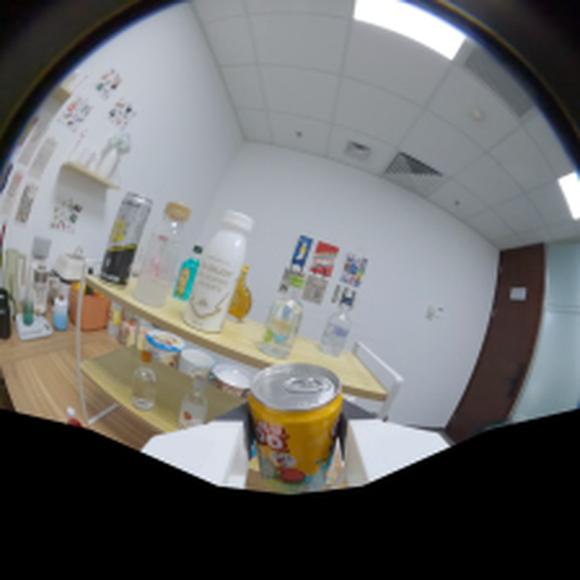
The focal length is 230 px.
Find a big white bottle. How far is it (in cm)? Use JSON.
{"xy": [221, 270], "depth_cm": 25.1}
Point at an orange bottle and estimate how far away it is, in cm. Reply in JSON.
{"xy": [242, 296], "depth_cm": 36.6}
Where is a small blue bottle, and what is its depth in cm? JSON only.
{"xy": [190, 275], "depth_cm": 36.5}
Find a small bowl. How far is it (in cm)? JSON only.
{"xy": [234, 379], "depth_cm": 67.0}
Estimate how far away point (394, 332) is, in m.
2.044
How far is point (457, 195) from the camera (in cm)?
162.9
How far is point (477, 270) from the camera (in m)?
2.003
